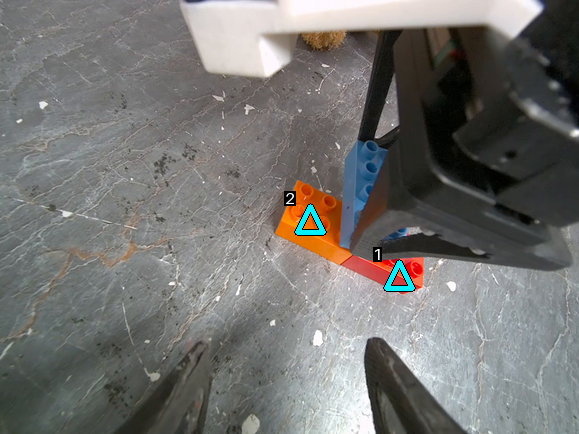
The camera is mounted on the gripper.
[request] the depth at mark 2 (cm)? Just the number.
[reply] 15.6
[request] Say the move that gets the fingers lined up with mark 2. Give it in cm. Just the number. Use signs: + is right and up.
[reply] 1.2, 1.6
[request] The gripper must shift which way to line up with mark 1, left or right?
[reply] right
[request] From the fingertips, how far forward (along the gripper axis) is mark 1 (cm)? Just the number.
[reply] 6.3
